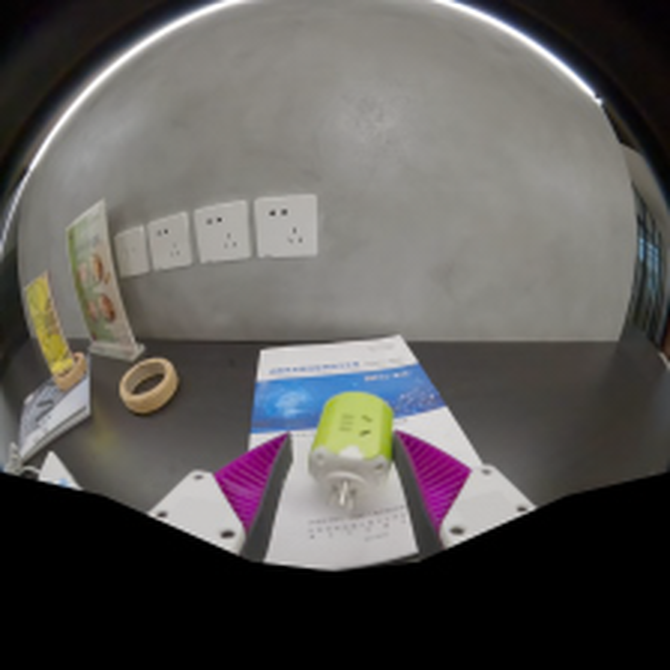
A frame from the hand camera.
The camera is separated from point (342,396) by 20.0 centimeters.
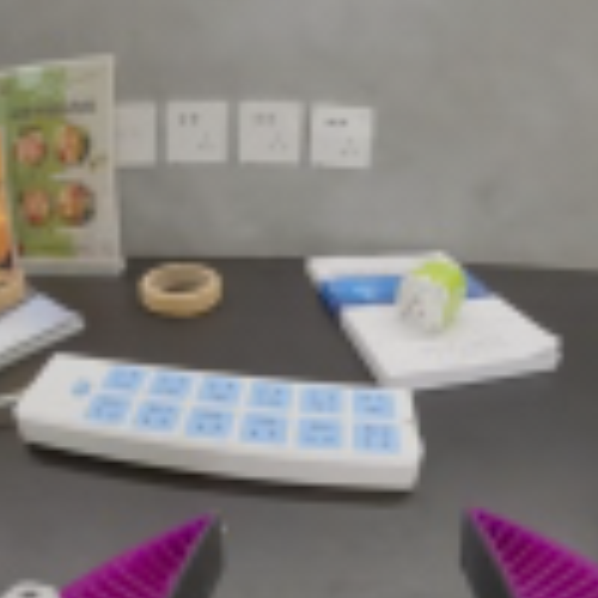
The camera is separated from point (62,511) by 33.1 centimeters.
